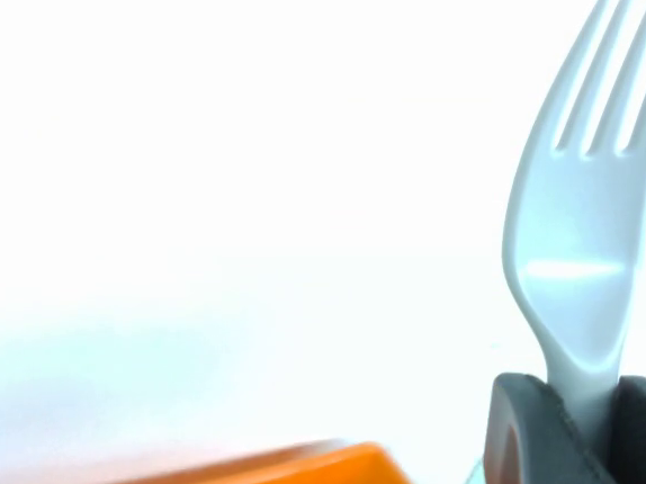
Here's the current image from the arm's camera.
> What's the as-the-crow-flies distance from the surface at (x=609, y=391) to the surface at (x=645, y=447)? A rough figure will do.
12mm
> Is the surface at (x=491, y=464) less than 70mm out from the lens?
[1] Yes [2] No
2
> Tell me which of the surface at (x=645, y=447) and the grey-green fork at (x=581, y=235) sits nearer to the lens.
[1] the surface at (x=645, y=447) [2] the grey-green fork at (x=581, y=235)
1
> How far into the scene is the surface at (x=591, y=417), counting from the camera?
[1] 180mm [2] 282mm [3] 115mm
3
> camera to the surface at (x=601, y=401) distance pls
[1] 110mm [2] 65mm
1
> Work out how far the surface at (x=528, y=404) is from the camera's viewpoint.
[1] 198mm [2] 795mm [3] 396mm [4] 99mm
4
